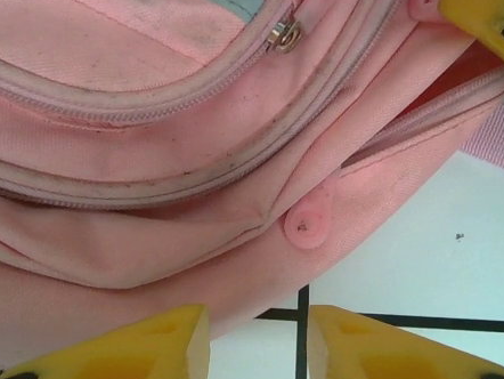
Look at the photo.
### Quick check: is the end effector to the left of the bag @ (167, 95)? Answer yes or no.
no

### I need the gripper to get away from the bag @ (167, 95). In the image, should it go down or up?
down

